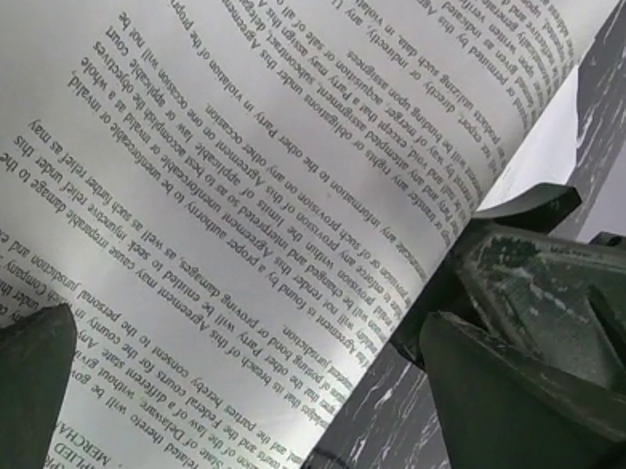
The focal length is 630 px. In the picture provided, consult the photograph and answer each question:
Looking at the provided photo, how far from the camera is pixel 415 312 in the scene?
249mm

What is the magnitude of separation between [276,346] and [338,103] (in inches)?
2.62

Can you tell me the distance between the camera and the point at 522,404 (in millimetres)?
99

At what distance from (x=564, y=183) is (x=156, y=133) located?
52.1cm

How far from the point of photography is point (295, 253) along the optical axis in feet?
0.542

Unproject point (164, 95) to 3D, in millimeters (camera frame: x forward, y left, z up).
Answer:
(140, 34, 32)

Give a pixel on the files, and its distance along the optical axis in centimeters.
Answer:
[296,93], 16.2 centimeters

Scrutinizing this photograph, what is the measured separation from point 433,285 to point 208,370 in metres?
0.115

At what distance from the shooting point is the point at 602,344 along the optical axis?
0.520 ft

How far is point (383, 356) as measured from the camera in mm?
360

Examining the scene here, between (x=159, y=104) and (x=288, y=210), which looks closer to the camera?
(x=159, y=104)

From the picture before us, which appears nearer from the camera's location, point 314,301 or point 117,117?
point 117,117

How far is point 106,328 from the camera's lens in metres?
0.143

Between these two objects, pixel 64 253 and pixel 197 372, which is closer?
pixel 64 253

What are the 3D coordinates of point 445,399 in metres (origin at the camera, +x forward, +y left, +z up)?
(0.135, -0.028, -0.035)

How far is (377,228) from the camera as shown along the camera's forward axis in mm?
176

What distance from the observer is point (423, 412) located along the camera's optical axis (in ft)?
1.635
